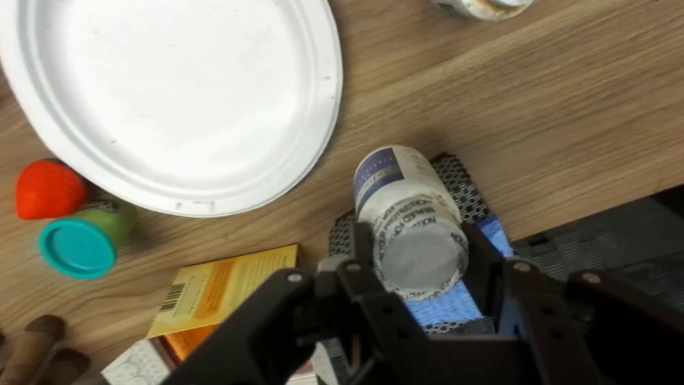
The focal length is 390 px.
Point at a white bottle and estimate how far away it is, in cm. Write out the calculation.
Pixel: (398, 182)
Endpoints: (373, 235), (457, 205)
Size in the image = sqrt((457 - 373)^2 + (235 - 205)^2) = 89 px
Actual size ≈ 3.8 cm
Distance = focal length * actual size / size in the image = 390 * 3.8 / 89 = 16.7 cm
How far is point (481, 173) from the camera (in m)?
0.316
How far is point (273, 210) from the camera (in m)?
0.331
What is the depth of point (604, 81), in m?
0.283
